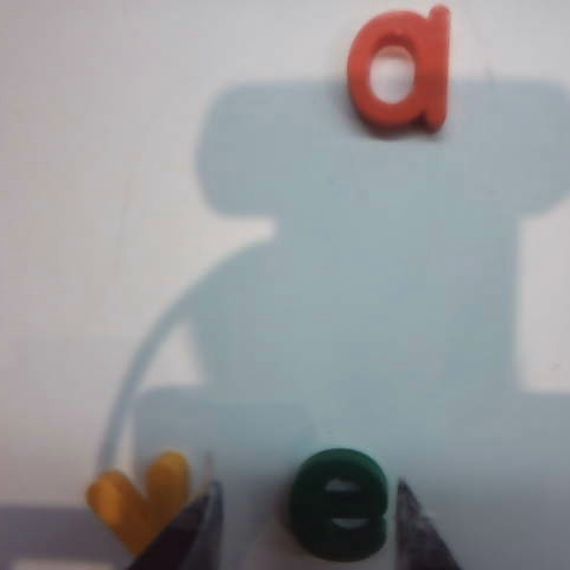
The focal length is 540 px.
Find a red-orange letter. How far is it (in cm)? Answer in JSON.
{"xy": [423, 36], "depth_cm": 10.8}
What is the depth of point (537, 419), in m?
0.12
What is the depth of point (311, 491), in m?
0.12
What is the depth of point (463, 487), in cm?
12.1
